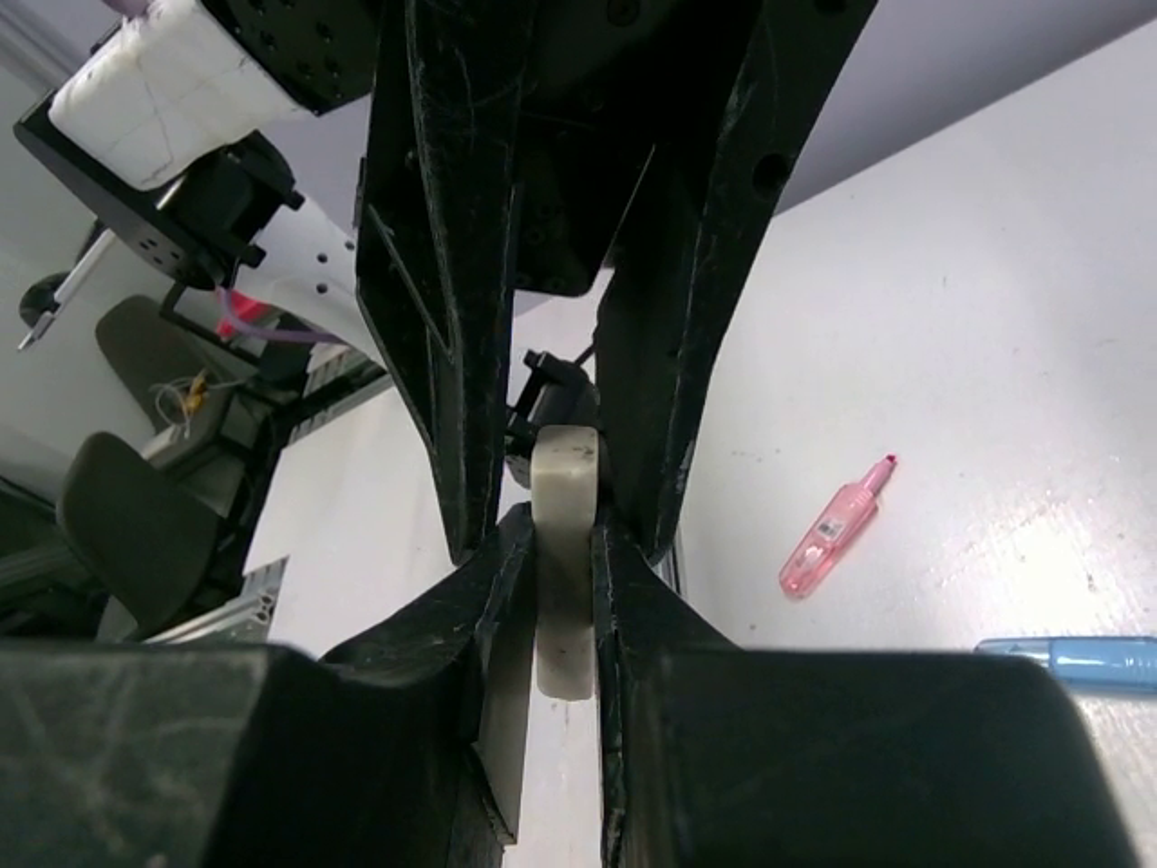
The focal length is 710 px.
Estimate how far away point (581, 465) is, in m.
0.128
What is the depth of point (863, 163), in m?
0.696
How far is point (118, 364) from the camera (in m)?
2.478
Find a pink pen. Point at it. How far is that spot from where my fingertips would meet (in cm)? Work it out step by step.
Where the fingertips would meet: at (566, 520), depth ≈ 14.9 cm
Pink pen: at (854, 505), depth ≈ 47.1 cm
Forward = object depth - fingertip depth = 47.1 - 14.9 = 32.2 cm
Right of the fingertips ≈ 17.9 cm
Down from the fingertips ≈ 3.2 cm
Distance = √(forward² + right² + down²) = √(32.2² + 17.9² + 3.2²) = 37.0 cm
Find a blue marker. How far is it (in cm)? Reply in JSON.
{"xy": [1081, 660], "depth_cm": 35.2}
